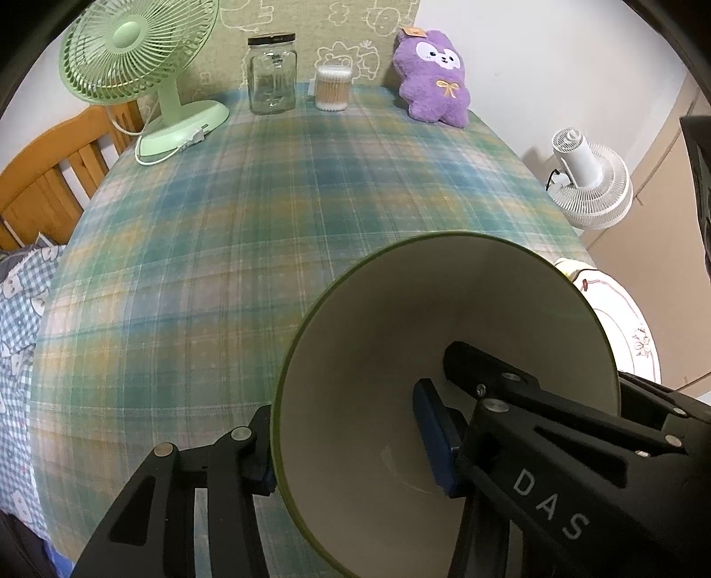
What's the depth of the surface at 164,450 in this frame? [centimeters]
6.1

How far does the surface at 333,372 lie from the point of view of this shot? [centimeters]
9.0

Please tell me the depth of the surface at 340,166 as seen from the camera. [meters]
0.273

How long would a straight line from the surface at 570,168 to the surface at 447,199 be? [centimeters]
51.4

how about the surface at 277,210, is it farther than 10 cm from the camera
yes

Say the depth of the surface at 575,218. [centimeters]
51.4

